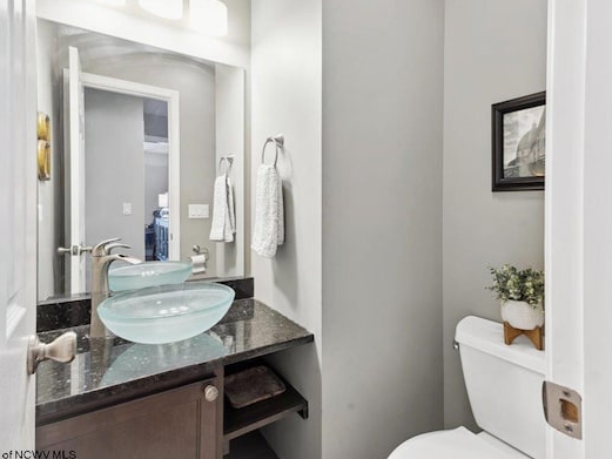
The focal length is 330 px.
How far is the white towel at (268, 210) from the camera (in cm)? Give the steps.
Edge pixels: (268, 164), (268, 258)
True size: about 39.7 cm
Size in the image = 258 - 164 = 94 px
Depth = focal length * true size / size in the image = 330 * 39.7 / 94 = 139.4 cm
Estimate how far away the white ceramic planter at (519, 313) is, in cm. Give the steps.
Edge pixels: (500, 313), (544, 318)
True size: about 14.9 cm
Size in the image = sqrt((544 - 500)^2 + (318 - 313)^2) = 44 px
Depth = focal length * true size / size in the image = 330 * 14.9 / 44 = 111.8 cm
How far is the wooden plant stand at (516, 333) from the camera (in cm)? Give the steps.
Edge pixels: (503, 333), (544, 338)
True size: about 14.4 cm
Size in the image = sqrt((544 - 503)^2 + (338 - 333)^2) = 41 px
Depth = focal length * true size / size in the image = 330 * 14.4 / 41 = 115.9 cm
